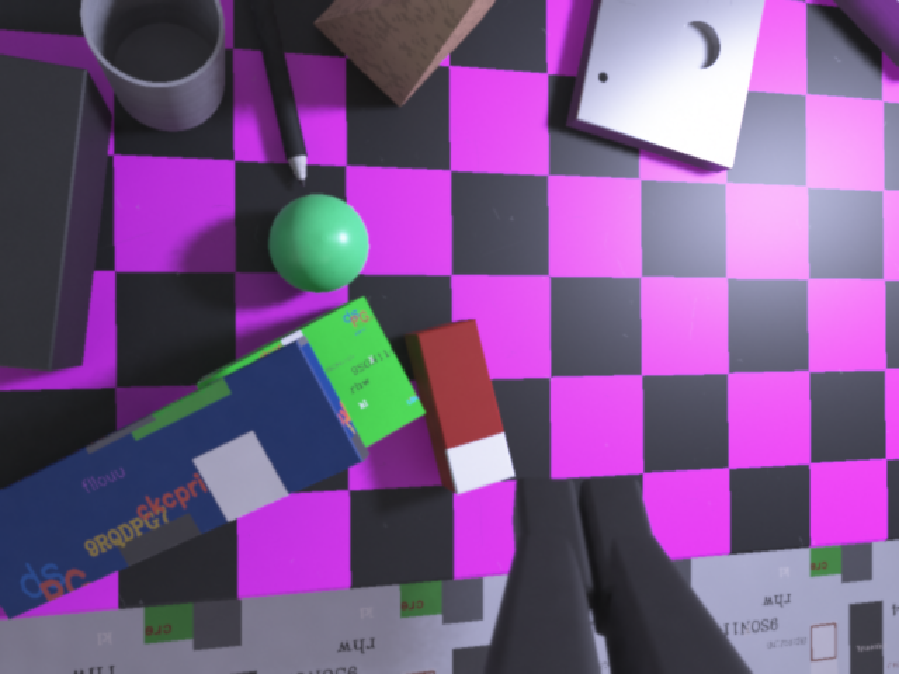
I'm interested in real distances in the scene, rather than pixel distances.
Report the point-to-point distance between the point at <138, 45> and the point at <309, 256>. 11.4 cm.
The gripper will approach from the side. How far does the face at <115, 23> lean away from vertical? 1°.
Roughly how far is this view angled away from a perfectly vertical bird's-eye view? 15°.
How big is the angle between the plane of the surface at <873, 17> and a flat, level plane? 90°.
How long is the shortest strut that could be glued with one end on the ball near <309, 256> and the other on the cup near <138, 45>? 4.9 cm.
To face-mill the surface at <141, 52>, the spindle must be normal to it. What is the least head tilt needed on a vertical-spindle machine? 0°.
